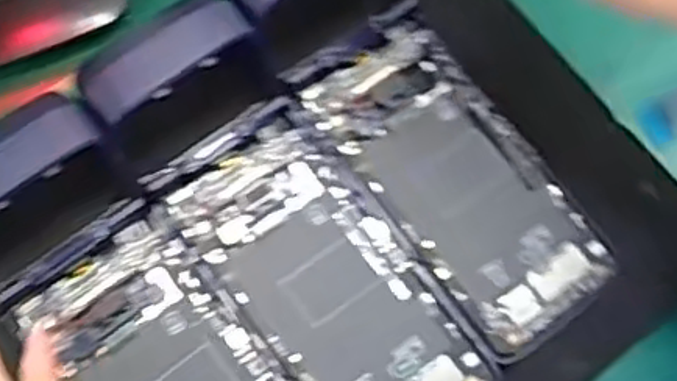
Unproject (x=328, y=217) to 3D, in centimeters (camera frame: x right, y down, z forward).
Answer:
(-0.5, 1.3, 41.6)

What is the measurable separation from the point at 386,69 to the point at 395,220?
7.4 centimetres

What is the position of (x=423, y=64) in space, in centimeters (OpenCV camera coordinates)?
(4.0, -6.0, 44.5)

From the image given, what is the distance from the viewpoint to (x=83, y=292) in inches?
15.28

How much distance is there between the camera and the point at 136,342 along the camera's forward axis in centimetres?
38.4

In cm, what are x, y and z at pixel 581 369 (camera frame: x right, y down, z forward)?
(11.6, 8.6, 43.9)

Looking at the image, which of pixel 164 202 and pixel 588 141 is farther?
pixel 588 141

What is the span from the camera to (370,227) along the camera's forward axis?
1.374ft

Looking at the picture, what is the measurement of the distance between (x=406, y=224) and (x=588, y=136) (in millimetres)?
114

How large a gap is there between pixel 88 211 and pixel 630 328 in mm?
264

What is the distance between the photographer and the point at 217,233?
0.404 metres

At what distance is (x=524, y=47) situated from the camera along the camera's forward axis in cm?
48.1

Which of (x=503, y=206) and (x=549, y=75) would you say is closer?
(x=503, y=206)

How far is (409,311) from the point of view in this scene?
40.6 cm

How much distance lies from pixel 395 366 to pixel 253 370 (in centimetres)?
6.3

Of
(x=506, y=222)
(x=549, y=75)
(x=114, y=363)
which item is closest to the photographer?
(x=114, y=363)

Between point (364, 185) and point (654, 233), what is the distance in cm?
14.7

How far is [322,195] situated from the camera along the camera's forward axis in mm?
418

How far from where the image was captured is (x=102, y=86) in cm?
39.2

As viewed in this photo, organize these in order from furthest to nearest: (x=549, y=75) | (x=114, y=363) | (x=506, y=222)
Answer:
1. (x=549, y=75)
2. (x=506, y=222)
3. (x=114, y=363)

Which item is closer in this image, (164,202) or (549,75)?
(164,202)

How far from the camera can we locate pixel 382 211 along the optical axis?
42.2cm

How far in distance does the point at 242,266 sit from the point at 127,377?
0.070 m
